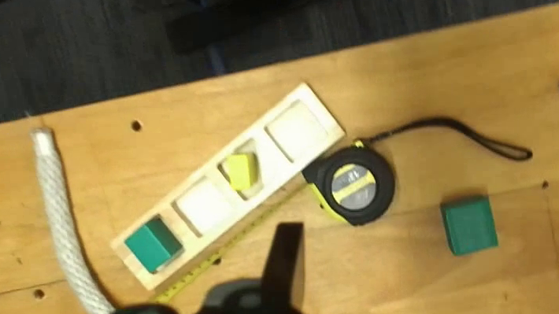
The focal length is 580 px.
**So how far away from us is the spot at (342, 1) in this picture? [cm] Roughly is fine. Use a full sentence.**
Measured from the camera, the spot at (342, 1) is 134 cm away.

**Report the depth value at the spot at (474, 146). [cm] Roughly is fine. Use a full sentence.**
In camera coordinates, the spot at (474, 146) has a depth of 47 cm.

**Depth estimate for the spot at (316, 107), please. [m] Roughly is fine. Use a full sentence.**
The camera is separated from the spot at (316, 107) by 0.47 m.

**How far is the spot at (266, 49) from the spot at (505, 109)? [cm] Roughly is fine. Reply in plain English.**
Straight-line distance, the spot at (266, 49) to the spot at (505, 109): 96 cm.

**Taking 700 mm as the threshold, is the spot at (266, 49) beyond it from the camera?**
Yes

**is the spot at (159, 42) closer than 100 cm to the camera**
No

